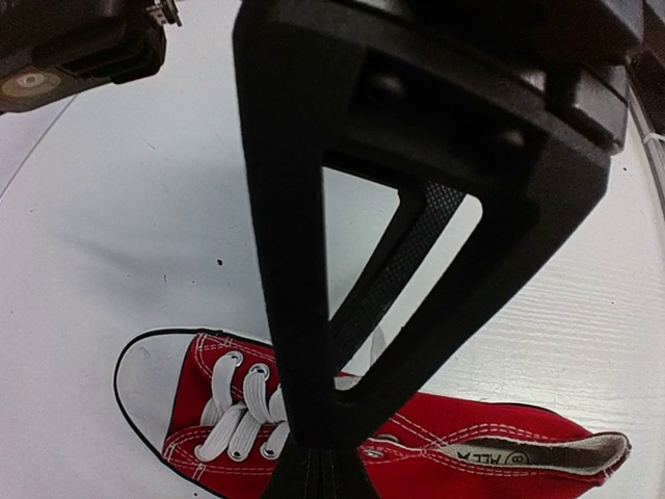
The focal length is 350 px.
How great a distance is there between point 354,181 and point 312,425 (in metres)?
0.20

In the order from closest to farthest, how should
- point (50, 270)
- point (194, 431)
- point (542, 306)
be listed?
point (194, 431)
point (542, 306)
point (50, 270)

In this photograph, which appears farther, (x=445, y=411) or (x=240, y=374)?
(x=240, y=374)

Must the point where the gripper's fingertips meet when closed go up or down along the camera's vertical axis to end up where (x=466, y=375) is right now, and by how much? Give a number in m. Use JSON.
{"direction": "down", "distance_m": 0.022}

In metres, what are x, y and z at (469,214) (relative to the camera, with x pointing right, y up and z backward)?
(0.099, 0.019, -0.226)

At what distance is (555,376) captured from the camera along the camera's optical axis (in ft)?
0.54

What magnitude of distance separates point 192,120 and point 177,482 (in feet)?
1.00

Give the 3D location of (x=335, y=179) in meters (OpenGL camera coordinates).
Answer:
(0.008, 0.046, -0.253)

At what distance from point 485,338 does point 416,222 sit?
127 millimetres

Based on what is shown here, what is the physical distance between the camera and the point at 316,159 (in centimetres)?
4.0

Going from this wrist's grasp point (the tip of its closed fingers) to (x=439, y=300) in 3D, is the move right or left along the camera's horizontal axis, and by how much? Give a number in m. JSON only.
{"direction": "right", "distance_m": 0.021}

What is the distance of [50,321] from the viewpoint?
0.23m

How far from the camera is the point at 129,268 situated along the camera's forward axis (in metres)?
0.24

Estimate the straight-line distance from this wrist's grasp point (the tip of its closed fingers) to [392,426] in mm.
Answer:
42

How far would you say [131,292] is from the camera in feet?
0.76

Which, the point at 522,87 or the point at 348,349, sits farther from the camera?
the point at 348,349

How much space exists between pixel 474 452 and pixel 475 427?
0.02 m

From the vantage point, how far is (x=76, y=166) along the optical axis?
0.32 m

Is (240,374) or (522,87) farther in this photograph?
(240,374)

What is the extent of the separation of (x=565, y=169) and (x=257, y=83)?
1.71 inches

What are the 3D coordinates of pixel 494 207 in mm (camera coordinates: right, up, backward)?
(31, 7, -59)

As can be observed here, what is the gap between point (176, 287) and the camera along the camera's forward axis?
0.23 meters

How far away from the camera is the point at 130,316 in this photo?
0.22m

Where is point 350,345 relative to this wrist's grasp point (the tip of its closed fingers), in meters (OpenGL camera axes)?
(0.007, 0.023, -0.004)

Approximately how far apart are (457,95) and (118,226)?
293 mm

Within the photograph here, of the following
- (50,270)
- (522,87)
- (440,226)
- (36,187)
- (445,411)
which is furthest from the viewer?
(36,187)

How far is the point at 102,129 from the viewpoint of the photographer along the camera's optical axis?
34.2 cm
